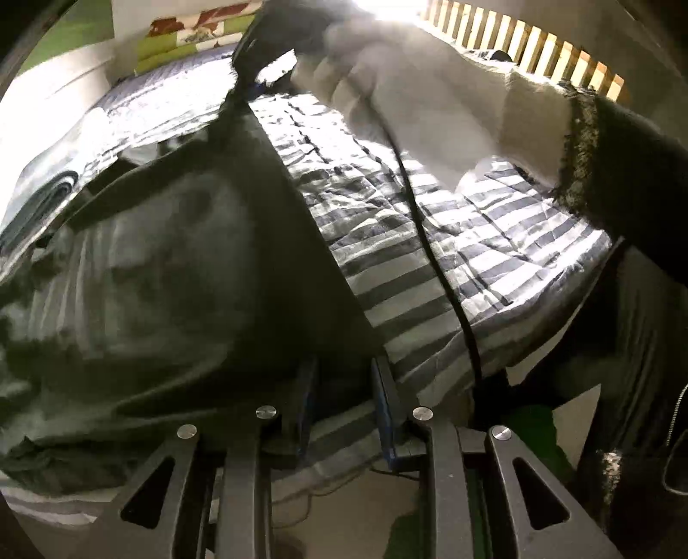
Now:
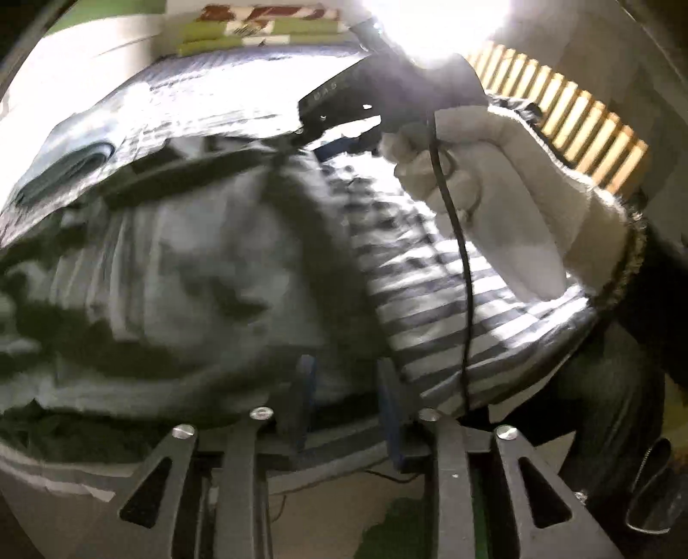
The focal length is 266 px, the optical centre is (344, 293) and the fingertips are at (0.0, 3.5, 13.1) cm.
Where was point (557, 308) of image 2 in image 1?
[563, 251]
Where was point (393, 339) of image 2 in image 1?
[374, 312]
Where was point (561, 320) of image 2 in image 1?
[568, 262]
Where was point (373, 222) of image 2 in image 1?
[336, 187]
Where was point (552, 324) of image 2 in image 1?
[559, 268]
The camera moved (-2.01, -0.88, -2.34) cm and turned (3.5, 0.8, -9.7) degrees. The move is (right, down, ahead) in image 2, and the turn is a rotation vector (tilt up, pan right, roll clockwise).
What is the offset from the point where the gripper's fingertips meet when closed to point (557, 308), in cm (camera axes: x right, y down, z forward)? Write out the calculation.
Match in image 1: (563, 251)
Lens distortion: too large to triangulate
Depth ≈ 20.1 cm
Right of the camera ≈ 21.2 cm
Down from the camera ≈ 1.6 cm
Offset = (right, down, depth) - fingertips = (21.2, 1.6, 20.1) - (0.0, 3.5, 13.1) = (21.2, -1.9, 7.0) cm
Between the fingers? no
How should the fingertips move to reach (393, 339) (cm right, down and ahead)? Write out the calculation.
Match in image 1: (374, 312)
Lens distortion: small
Corrected for the turn = (374, 312) rotated by (-3.5, -0.8, 9.7) degrees = (365, 333)
Parallax in x = 365 - 393 = -28 px
Pixels from centre = 365 - 344 = 21 px
Depth = (focal length * move right - pixels from centre * move ahead) / parallax = (266 * (-2.01) - 21 * (-2.34)) / (-28) = (-534.66 - (-49.14)) / (-28) = -485.52 / (-28) = 17.3 cm
Right of the camera = (x - centre x) * depth / focal length = (393 - 344) * 17.3 / 266 = 3.2 cm
Down from the camera = (y - centre y) * depth / focal length = (339 - 293) * 17.3 / 266 = 3.0 cm
Offset = (right, down, depth) - fingertips = (3.2, 3.0, 17.3) - (0.0, 3.5, 13.1) = (3.2, -0.5, 4.2) cm
Between the fingers? no
